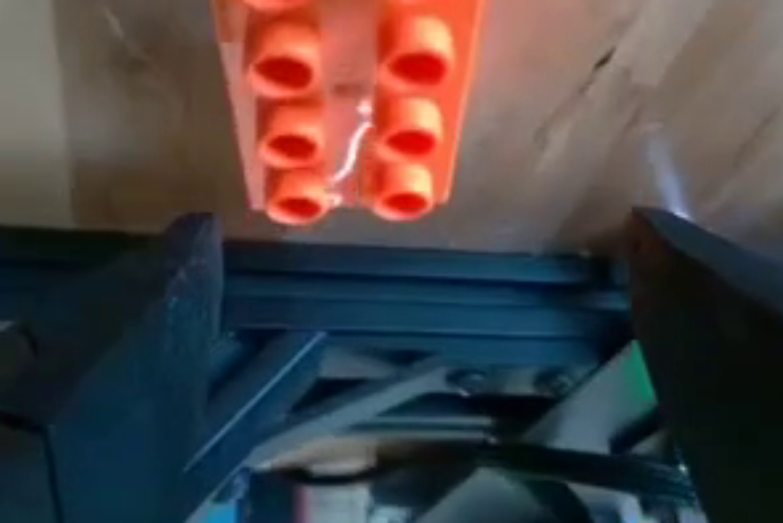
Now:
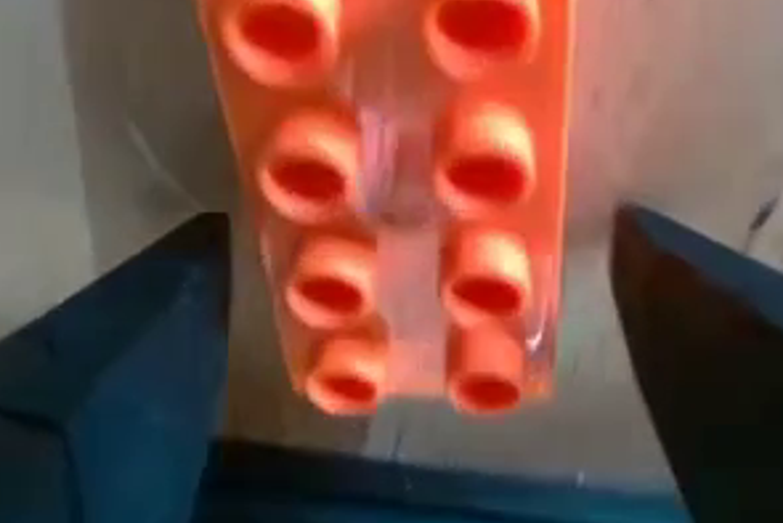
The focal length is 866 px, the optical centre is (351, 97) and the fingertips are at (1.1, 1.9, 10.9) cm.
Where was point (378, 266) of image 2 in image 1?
[326, 122]
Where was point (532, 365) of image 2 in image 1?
[438, 185]
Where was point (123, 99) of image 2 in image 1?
out of view
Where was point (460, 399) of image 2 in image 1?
[383, 209]
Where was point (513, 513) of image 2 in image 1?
[404, 275]
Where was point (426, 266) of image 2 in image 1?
[362, 119]
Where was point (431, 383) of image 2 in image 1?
[361, 198]
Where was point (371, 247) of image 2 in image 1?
[322, 109]
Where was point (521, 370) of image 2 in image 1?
[430, 189]
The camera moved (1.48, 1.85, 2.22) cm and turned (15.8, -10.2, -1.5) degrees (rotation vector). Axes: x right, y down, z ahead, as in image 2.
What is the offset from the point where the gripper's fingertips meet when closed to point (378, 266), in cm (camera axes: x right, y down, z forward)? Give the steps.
In image 1: (326, 122)
Lens distortion: small
With the camera's turn undone = (326, 122) rotated by (-15.8, 10.2, 1.5) degrees = (481, 373)
Shift in y = 373 - 266 = 107 px
Pixels from centre = 373 - 97 = 276 px
Depth = (focal length * move down - pixels from centre * move ahead) / shift = (866 * 1.85 - 276 * 2.22) / 107 = (1602.1 - 612.72) / 107 = 989.38 / 107 = 9.2 cm
Right of the camera = (x - centre x) * depth / focal length = (378 - 351) * 9.2 / 866 = 0.3 cm
Down from the camera = (y - centre y) * depth / focal length = (266 - 97) * 9.2 / 866 = 1.8 cm
Offset = (right, down, depth) - fingertips = (0.3, 1.8, 9.2) - (1.1, 1.9, 10.9) = (-0.8, -0.1, -1.7) cm
Would the fingertips close on that exact spot? yes
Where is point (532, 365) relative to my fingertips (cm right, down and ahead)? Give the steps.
In image 1: (438, 185)
Lens distortion: small
With the camera's turn undone = (438, 185) rotated by (-15.8, 10.2, 1.5) degrees = (606, 453)
Shift in y = 453 - 365 = 88 px
Pixels from centre = 453 - 97 = 356 px
Depth = (focal length * move down - pixels from centre * move ahead) / shift = (866 * 1.85 - 356 * 2.22) / 88 = (1602.1 - 790.32) / 88 = 811.78 / 88 = 9.2 cm
Right of the camera = (x - centre x) * depth / focal length = (532 - 351) * 9.2 / 866 = 1.9 cm
Down from the camera = (y - centre y) * depth / focal length = (365 - 97) * 9.2 / 866 = 2.8 cm
Offset = (right, down, depth) - fingertips = (1.9, 2.8, 9.2) - (1.1, 1.9, 10.9) = (0.8, 0.9, -1.7) cm
Would the fingertips close on that exact spot? yes
